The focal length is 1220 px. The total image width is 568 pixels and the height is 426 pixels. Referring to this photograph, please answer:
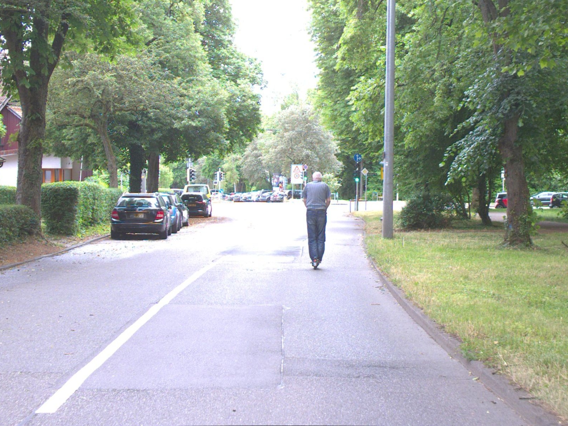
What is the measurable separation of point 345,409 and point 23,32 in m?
22.4

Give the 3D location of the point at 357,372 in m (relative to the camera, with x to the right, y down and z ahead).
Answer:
(0.63, 1.36, 10.49)

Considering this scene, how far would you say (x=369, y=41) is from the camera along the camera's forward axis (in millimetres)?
37742

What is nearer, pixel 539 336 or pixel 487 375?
pixel 487 375

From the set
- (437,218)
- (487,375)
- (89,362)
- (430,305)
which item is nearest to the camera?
(487,375)

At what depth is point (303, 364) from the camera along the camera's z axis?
1094cm

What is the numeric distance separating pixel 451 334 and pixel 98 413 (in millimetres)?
5225

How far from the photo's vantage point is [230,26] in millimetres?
67006

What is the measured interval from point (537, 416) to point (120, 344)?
5271 mm

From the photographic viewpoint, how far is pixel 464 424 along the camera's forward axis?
27.0 feet

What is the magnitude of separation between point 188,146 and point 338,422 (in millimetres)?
52658

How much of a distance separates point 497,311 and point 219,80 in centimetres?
4531

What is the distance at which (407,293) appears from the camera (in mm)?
17813

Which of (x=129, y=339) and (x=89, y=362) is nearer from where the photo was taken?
(x=89, y=362)

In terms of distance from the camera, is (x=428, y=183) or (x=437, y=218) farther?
(x=428, y=183)

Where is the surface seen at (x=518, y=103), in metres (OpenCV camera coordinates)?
(5.33, -2.46, 27.71)

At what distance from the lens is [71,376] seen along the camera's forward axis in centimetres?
1004

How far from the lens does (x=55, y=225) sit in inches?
1406

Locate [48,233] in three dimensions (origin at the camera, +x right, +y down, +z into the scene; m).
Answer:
(-5.88, 0.50, 30.27)

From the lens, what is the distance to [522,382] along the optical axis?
9.46 metres

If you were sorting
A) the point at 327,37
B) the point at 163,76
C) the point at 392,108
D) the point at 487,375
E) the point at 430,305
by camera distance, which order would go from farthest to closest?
the point at 327,37 → the point at 163,76 → the point at 392,108 → the point at 430,305 → the point at 487,375

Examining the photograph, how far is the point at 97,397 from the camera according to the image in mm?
9146

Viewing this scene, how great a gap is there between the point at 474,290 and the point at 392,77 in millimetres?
24281
